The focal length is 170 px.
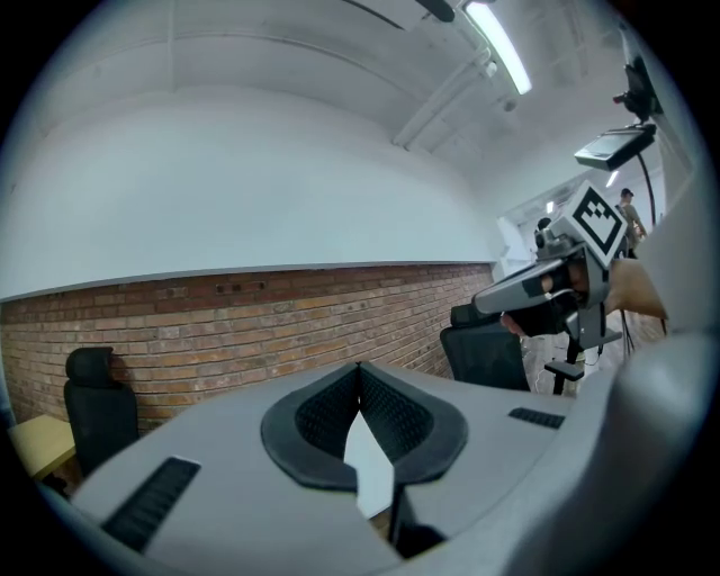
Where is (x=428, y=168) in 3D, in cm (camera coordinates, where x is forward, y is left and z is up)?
(172.9, -84.3, 142.0)

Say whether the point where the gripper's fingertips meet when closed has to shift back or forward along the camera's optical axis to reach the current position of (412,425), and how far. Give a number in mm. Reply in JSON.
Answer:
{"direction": "back", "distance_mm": 46}

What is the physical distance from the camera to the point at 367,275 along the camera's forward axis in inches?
41.51

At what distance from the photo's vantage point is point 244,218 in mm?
625

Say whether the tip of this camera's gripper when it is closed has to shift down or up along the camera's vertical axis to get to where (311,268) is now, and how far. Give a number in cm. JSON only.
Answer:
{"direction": "up", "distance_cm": 13.7}

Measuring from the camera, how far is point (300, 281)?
83.8cm

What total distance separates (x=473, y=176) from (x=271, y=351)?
3.802 m

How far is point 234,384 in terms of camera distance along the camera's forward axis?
574 millimetres

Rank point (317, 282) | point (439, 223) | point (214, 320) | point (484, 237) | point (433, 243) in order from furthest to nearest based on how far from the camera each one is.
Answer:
point (484, 237) > point (439, 223) > point (433, 243) > point (317, 282) > point (214, 320)

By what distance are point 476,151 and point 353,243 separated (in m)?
3.095

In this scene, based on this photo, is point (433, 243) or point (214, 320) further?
point (433, 243)

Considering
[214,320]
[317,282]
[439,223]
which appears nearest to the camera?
[214,320]

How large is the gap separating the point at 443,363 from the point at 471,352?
1.354ft

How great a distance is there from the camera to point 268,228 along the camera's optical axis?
2.208 ft

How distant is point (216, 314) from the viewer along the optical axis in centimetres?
60.8

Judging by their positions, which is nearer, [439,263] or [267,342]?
[267,342]

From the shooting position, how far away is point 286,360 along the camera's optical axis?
0.713m

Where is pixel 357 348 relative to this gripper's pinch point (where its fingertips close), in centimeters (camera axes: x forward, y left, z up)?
(79.4, 1.5, -29.6)

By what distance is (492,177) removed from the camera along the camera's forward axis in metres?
2.181

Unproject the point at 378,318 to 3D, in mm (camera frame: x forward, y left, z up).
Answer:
(1019, -123, -207)

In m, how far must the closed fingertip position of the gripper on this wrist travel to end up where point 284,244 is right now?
0.712

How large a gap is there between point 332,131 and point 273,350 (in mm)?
1582

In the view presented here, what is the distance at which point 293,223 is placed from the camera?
2.420 ft

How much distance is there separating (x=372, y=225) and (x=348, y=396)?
3.280 ft

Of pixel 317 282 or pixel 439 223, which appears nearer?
pixel 317 282

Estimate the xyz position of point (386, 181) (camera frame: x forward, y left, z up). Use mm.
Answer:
(1202, -220, 816)

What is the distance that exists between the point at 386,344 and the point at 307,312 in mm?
517
